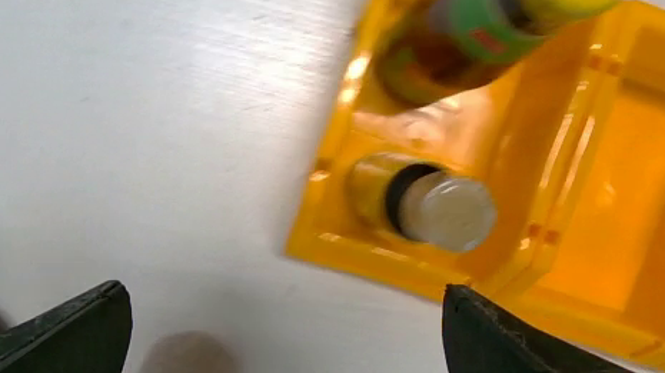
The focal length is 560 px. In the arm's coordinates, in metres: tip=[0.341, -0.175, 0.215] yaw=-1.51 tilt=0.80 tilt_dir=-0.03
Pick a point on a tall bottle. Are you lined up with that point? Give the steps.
Tall bottle: pixel (508, 2)
Spot straight below the gripper: (268, 231)
Offset right in the picture ≈ 0.072 m
Offset up in the picture ≈ 0.087 m
Picture right, in the arm's axes = (cos(yaw), sin(yaw)) = (cos(-1.51), sin(-1.51)) = (0.061, -0.998)
Picture up, in the arm's axes = (-sin(yaw), cos(yaw)) = (0.998, 0.061)
Move = offset right × picture right + offset up × picture up = 0.072 × (0.061, -0.998) + 0.087 × (0.998, 0.061) = (0.091, -0.067) m
Goal = tip + move = (0.341, -0.175) + (0.091, -0.067) = (0.432, -0.242) m
Length of the move = √(0.091² + (-0.067)²) = 0.113 m
Lined up (within 0.02 m)? 0.113 ≥ 0.02, so no
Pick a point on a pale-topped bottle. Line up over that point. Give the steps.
Pale-topped bottle: pixel (441, 207)
Spot straight below the gripper: (268, 231)
Offset right in the picture ≈ 0.058 m
Offset up in the picture ≈ 0.020 m
Picture right, in the arm's axes = (cos(yaw), sin(yaw)) = (cos(-1.51), sin(-1.51)) = (0.061, -0.998)
Picture up, in the arm's axes = (-sin(yaw), cos(yaw)) = (0.998, 0.061)
Move = offset right × picture right + offset up × picture up = 0.058 × (0.061, -0.998) + 0.020 × (0.998, 0.061) = (0.023, -0.057) m
Goal = tip + move = (0.341, -0.175) + (0.023, -0.057) = (0.364, -0.232) m
Length of the move = √(0.023² + (-0.057)²) = 0.061 m
Lined up before the move (within 0.02 m)? 0.061 ≥ 0.02, so no
